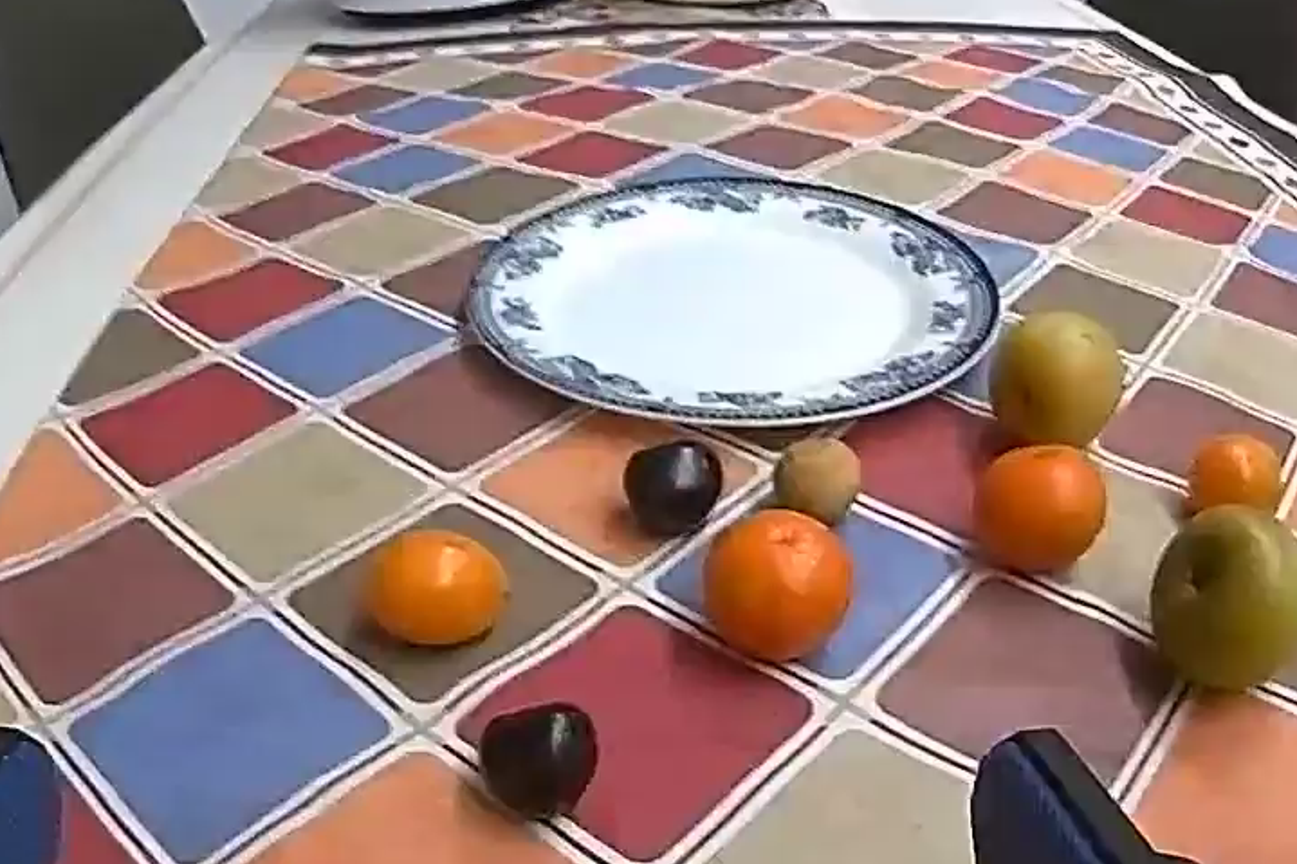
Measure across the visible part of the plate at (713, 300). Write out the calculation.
True span: about 21.7 cm
Edge pixels: (468, 302), (998, 302)
Span in pixels = 998 - 468 = 530 px
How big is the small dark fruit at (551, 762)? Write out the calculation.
True span: about 2.6 cm
Edge pixels: (480, 762), (596, 762)
Span in pixels = 596 - 480 = 116 px
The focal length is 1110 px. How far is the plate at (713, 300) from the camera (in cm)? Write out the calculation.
Depth = focal length * true span / span in pixels = 1110 * 21.7 / 530 = 45.4 cm
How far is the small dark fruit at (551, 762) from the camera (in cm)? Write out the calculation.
Depth = focal length * true span / span in pixels = 1110 * 2.6 / 116 = 24.9 cm
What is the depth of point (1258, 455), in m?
0.301
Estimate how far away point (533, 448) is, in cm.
38.2
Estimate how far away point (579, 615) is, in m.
0.310
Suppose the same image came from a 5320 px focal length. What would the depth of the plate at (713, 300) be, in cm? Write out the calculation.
Depth = focal length * true span / span in pixels = 5320 * 21.7 / 530 = 217.8 cm
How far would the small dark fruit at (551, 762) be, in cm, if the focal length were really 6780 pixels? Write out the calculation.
Depth = focal length * true span / span in pixels = 6780 * 2.6 / 116 = 152.0 cm
